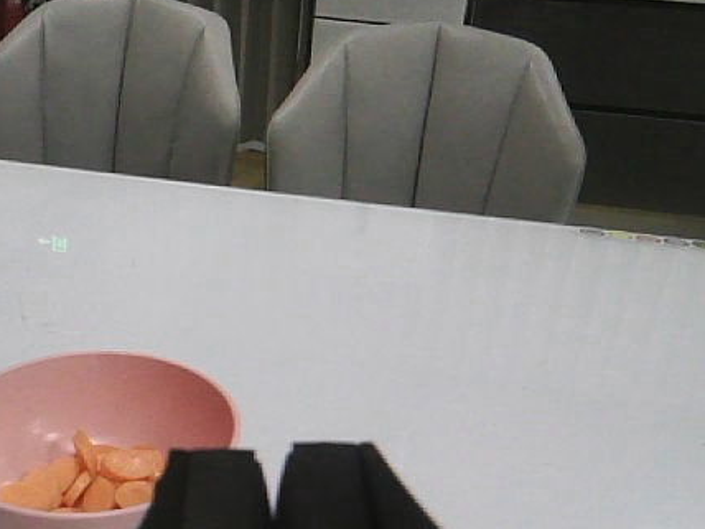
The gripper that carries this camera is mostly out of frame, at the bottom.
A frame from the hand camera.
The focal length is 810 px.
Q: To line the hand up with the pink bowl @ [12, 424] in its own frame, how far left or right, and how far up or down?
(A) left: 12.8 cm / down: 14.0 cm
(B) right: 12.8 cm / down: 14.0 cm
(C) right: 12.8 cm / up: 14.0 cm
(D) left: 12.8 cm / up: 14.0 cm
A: (A)
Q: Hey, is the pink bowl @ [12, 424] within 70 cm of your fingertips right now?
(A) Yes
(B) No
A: (A)
